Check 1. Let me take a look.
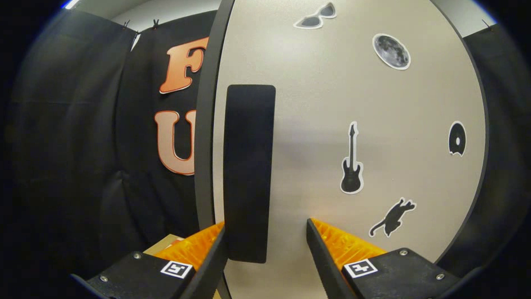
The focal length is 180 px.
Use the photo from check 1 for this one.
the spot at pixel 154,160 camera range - 71.9 centimetres.
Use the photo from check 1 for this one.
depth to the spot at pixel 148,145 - 72.0 centimetres.
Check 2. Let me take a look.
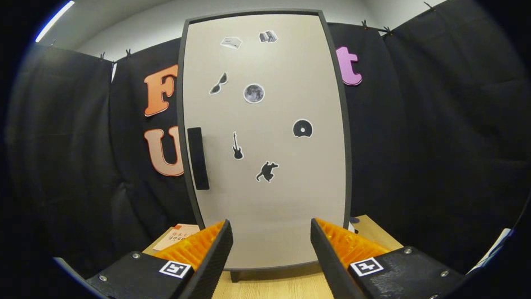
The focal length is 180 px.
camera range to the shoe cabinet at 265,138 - 35.2 centimetres.
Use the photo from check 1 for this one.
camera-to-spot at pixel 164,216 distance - 72.4 centimetres.
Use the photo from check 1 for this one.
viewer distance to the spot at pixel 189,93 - 68.7 centimetres.
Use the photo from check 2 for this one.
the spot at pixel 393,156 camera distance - 89.8 centimetres.
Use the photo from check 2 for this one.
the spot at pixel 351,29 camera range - 84.5 centimetres.
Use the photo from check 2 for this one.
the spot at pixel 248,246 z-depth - 36.4 centimetres.
